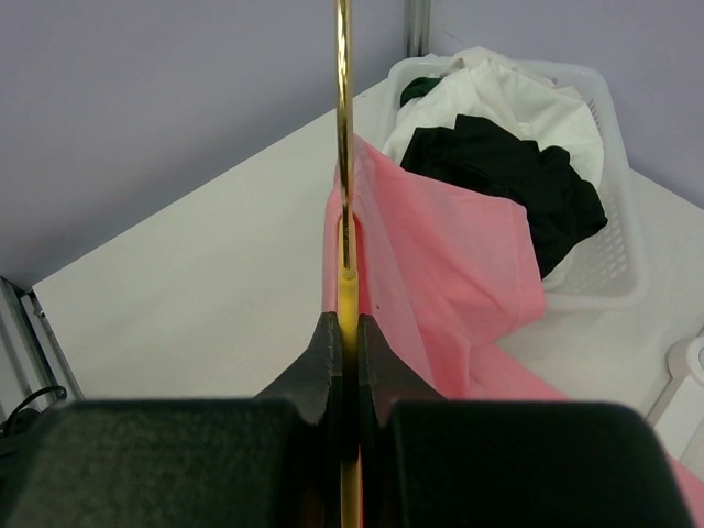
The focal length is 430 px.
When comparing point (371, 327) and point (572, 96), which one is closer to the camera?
point (371, 327)

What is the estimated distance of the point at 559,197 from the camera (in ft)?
1.325

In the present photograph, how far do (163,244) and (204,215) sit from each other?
65 millimetres

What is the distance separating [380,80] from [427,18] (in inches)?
4.91

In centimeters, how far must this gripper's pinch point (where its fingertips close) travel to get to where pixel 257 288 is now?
37.9

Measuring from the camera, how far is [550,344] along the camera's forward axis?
45.3 centimetres

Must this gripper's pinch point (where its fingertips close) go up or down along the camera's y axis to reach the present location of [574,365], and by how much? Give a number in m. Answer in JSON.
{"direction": "down", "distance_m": 0.080}

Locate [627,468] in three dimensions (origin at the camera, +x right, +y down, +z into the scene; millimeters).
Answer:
(20, 14, 31)

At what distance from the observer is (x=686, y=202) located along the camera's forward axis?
54.0 centimetres

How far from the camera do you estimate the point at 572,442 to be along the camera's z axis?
32 millimetres

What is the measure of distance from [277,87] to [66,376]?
470 mm

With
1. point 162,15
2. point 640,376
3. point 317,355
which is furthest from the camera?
point 162,15

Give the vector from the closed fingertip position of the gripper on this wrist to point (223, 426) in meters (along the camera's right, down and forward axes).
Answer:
(-0.008, -0.007, -0.116)

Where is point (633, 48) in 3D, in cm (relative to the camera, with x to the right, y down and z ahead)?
(32.1, -25.5, 49.4)

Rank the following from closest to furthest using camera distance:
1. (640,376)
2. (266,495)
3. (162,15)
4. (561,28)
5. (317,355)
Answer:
(266,495) → (317,355) → (640,376) → (162,15) → (561,28)

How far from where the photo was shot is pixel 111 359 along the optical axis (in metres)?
0.475

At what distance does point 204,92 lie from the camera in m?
0.568

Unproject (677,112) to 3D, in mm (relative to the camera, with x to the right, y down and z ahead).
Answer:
(374, -182, 497)

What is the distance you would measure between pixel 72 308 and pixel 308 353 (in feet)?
1.718

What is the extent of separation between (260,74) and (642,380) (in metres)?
0.600

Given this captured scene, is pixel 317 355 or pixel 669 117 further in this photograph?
pixel 669 117

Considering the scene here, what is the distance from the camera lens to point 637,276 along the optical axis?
1.231ft

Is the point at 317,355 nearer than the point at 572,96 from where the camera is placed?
Yes

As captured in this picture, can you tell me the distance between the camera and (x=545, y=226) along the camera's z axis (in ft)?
1.373

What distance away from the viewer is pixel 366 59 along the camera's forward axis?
0.717 meters

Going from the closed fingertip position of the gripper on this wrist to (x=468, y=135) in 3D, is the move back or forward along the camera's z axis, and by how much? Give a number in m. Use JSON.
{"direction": "forward", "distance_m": 0.265}

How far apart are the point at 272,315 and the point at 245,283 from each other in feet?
0.186
